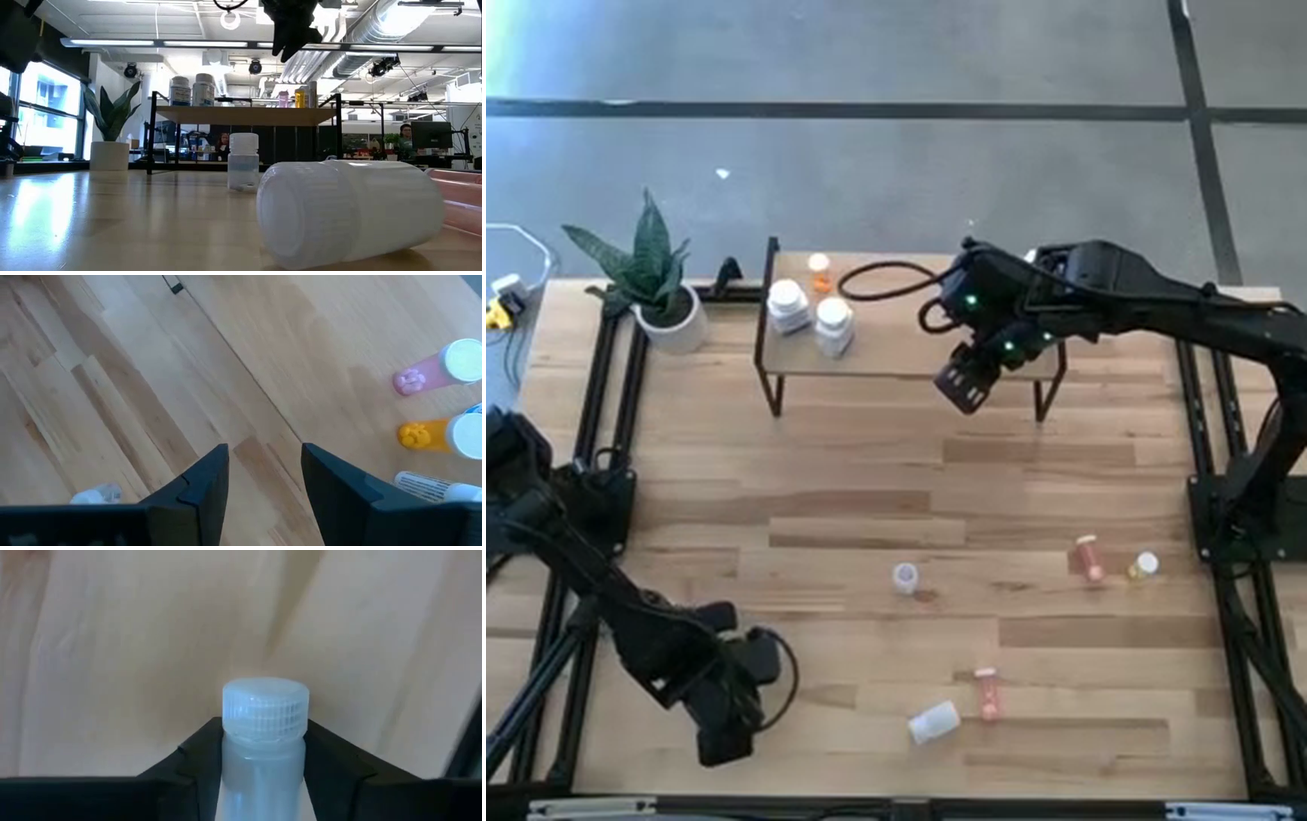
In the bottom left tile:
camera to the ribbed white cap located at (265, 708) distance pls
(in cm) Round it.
Looks like 8 cm.
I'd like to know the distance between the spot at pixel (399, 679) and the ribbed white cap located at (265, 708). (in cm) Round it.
About 8 cm apart.
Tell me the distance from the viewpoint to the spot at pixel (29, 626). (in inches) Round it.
Somewhere near 4 in.
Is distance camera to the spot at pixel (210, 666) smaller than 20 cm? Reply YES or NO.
YES
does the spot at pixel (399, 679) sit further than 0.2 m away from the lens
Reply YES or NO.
NO
